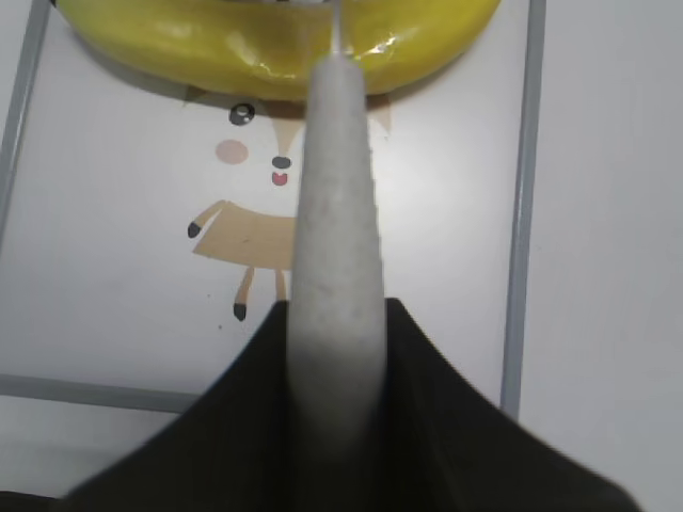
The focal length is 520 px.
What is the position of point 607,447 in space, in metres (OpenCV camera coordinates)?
(0.108, 0.086, 0.215)

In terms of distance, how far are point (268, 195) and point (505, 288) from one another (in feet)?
0.347

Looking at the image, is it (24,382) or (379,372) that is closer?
(379,372)

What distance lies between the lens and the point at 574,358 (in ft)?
0.719

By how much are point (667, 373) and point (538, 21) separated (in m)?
0.161

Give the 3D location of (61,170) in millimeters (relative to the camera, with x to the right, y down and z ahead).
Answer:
(-116, -27, 217)

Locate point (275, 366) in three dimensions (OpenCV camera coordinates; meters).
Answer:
(-0.012, 0.022, 0.090)

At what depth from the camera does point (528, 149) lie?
0.226 metres

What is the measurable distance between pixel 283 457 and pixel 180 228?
14.4 cm

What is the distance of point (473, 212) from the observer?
0.222 m

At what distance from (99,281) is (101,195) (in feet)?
0.115

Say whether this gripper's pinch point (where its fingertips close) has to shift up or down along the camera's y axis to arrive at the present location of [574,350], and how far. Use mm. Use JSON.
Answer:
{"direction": "down", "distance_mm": 22}

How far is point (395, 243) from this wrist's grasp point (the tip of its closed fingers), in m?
0.102

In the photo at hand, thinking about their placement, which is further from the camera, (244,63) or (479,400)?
(244,63)

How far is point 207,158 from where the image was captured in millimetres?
220

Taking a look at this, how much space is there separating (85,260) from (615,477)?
0.759ft

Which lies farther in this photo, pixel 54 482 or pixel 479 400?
pixel 54 482

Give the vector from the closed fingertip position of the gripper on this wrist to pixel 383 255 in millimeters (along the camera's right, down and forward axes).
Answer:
(18, -17, 96)

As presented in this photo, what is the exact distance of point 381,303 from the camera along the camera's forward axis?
3.91 inches

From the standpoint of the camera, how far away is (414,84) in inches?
8.99

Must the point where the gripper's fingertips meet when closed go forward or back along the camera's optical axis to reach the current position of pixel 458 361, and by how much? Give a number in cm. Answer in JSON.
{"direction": "forward", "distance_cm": 9.2}

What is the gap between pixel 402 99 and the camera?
227mm

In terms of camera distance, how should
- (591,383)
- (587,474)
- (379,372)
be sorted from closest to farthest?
(587,474) < (379,372) < (591,383)

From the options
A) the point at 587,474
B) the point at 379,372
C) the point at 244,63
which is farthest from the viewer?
the point at 244,63

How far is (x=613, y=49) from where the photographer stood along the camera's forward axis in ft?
0.778

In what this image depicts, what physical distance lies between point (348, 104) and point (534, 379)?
0.514 ft

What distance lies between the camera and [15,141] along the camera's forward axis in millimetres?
219
